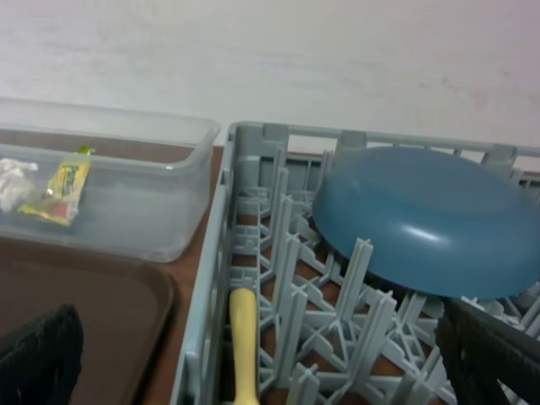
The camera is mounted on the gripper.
the blue dish at [450, 221] lateral position vs fingertips (centimetres)	right 14.7
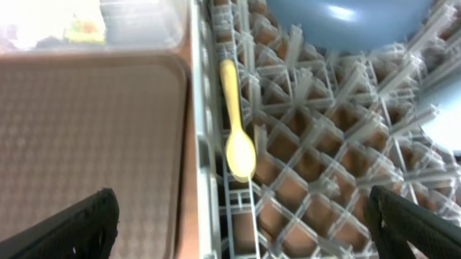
the blue dish at [357, 13] lateral position vs fingertips (centimetres)	right 12.3
